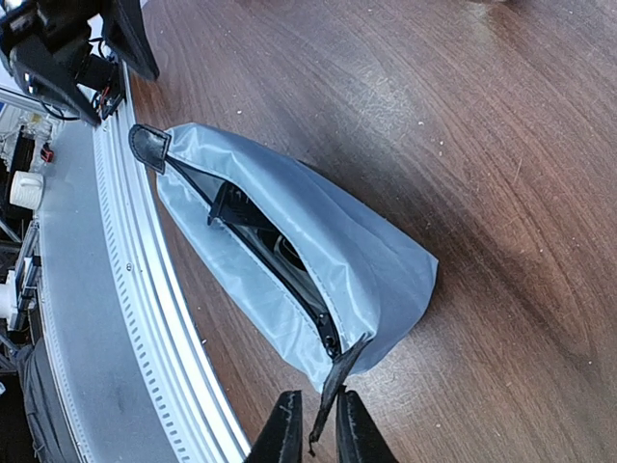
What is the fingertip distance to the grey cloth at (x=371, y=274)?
Right now, the grey cloth at (x=371, y=274) is 59 mm from the gripper tips.
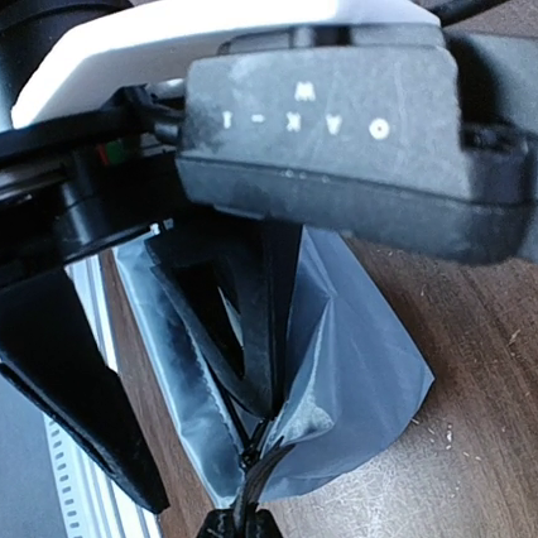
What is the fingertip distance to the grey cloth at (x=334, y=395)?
Right now, the grey cloth at (x=334, y=395) is 44 mm from the gripper tips.
